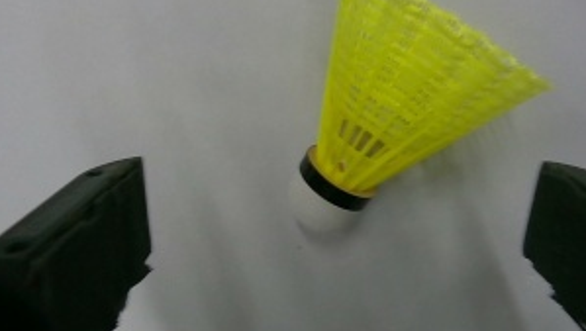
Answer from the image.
Query: How far back is the surface at [492, 267] relative to the shuttlecock @ [402, 96], as seen by the camera? A rough figure will do. Say it as you would aloud.
Result: four centimetres
Query: Find the depth of the surface at [93, 255]. A rough figure will do. Say it as you would aloud.
Result: seven centimetres
Query: the surface at [349, 114] or the surface at [196, 26] nearer to camera
Result: the surface at [349, 114]
Query: The surface at [349, 114] is how far from the surface at [492, 267]? A rough figure will do. Say it as you would aloud.
Result: eight centimetres
Query: camera to the surface at [406, 120] distance pls
A rough figure will do. Say it as you would aloud.
Result: twelve centimetres
Query: In three-dimensional space, how far apart are the surface at [406, 120] and the surface at [449, 51]? A rough figure will do. Say it as you would aloud.
Result: two centimetres
Query: Compute the norm of the vector from the surface at [93, 255] to the shuttlecock @ [402, 96]. A rough figure will do. Say it as you would aloud.
Result: eight centimetres
Query: Which is nearer to the camera, would you say: the surface at [291, 253] or the surface at [449, 51]?
Result: the surface at [449, 51]
